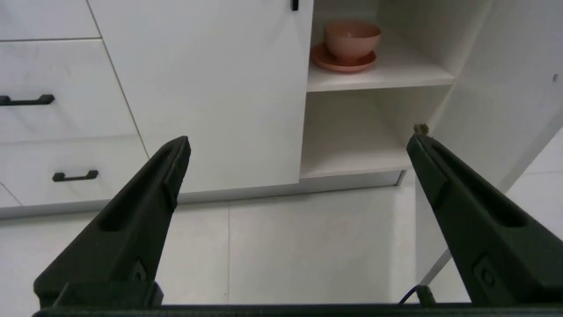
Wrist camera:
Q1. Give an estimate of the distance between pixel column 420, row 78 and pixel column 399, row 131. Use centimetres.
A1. 27.0 centimetres

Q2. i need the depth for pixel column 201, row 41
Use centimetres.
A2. 53.3 centimetres

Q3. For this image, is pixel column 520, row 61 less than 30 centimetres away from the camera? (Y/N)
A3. N

